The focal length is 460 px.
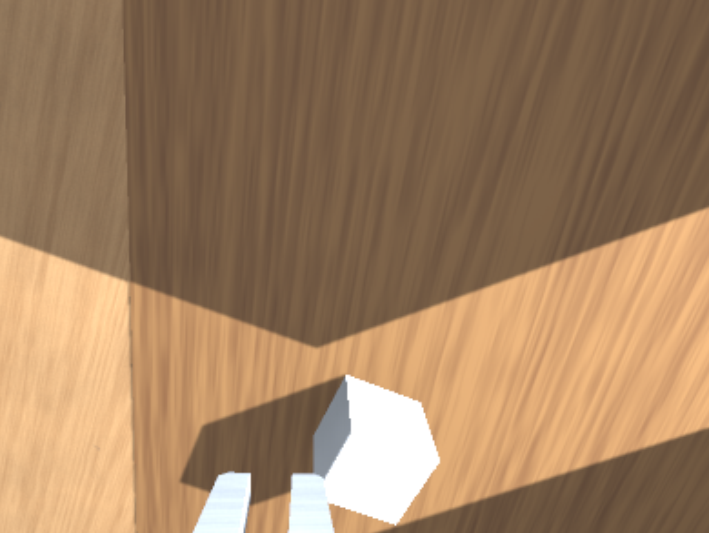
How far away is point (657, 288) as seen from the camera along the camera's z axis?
0.582 feet

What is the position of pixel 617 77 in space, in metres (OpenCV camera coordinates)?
(0.077, -0.056, 0.151)

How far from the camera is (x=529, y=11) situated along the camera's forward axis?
142 millimetres

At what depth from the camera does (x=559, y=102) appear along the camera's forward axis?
15.2cm

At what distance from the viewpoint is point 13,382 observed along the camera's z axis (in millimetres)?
172

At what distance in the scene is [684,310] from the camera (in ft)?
0.594

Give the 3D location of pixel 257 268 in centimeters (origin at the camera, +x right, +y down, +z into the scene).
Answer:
(-3.6, 0.1, 16.3)

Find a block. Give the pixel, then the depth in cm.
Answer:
(373, 450), 15.4 cm

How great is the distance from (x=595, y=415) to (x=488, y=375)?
0.048 metres

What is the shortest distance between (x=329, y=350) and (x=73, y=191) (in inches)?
4.21

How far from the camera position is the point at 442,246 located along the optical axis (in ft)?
0.543

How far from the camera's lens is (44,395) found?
175mm

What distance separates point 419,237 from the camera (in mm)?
164
